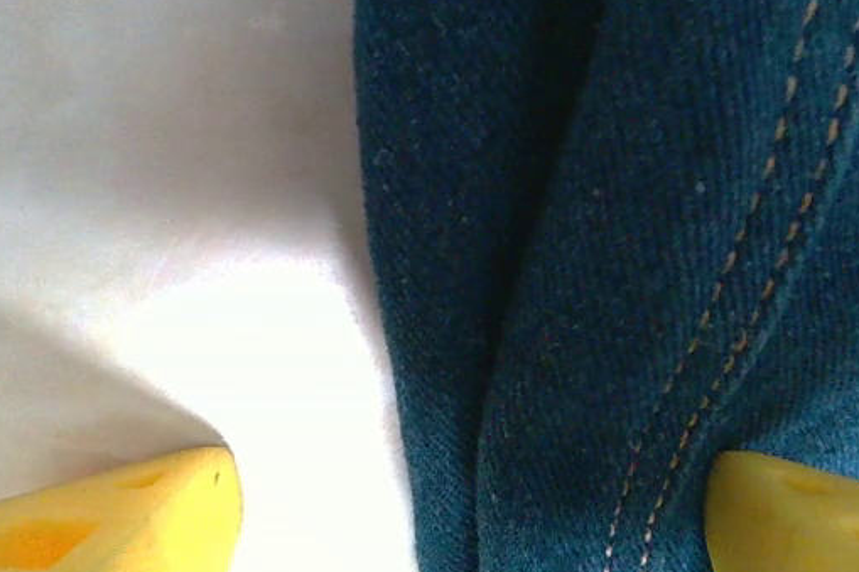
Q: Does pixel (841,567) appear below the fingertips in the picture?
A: Yes.
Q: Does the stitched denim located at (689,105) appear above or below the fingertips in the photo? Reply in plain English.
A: In the photo, the stitched denim located at (689,105) is above the fingertips.
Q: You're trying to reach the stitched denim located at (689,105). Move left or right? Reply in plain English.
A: The answer is right.
